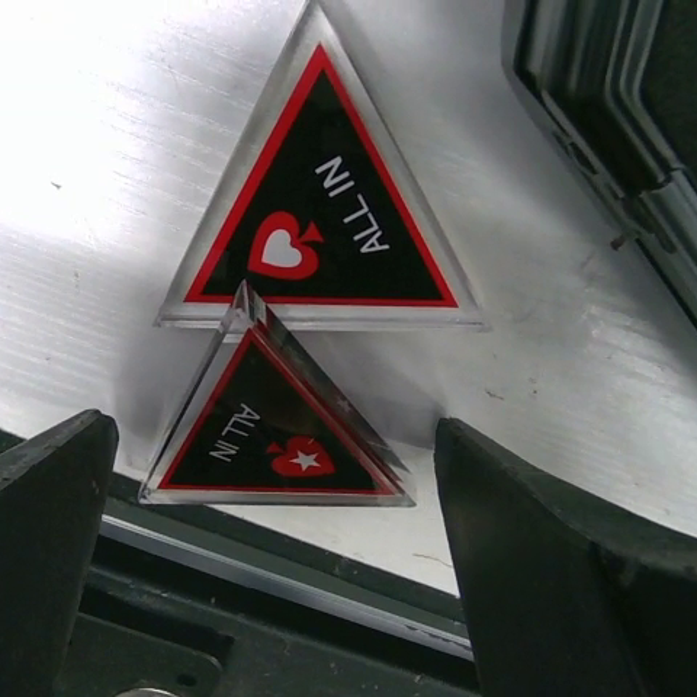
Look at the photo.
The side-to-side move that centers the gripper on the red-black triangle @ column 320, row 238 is 1.0 centimeters to the right.
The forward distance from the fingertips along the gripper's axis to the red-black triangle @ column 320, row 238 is 1.8 centimeters.
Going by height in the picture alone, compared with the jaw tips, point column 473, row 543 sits lower.
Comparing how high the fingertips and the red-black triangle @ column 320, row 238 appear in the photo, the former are lower.
